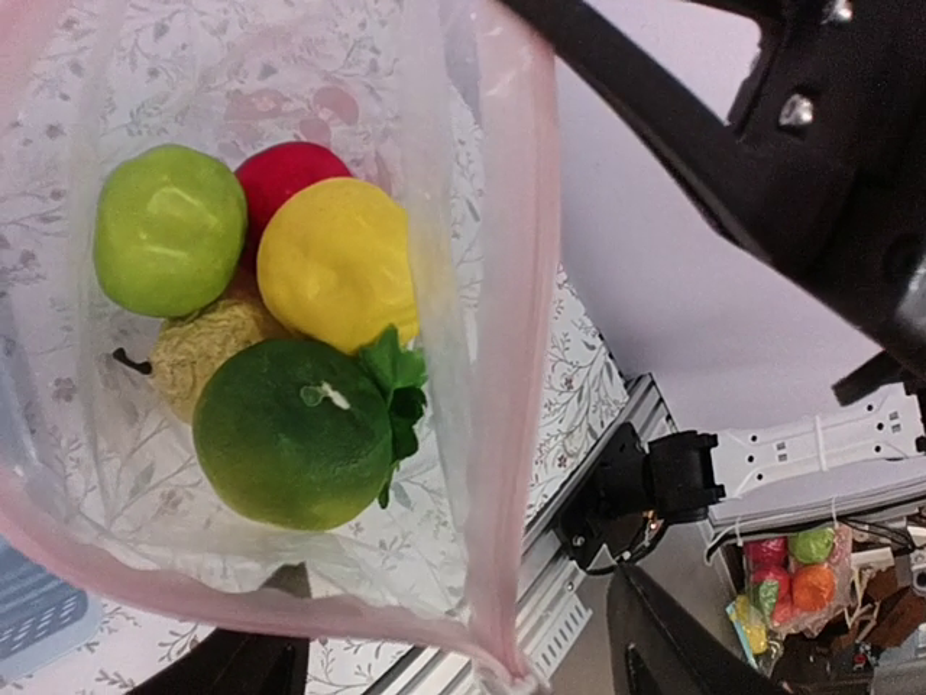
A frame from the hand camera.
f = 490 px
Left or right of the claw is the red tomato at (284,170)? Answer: left
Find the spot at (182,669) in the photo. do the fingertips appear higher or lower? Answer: higher
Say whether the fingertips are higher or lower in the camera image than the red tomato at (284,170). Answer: lower
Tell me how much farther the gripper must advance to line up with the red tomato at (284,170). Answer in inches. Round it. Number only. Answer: 6
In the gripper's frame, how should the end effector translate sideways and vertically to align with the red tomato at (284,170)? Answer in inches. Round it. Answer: left by 3; up by 3
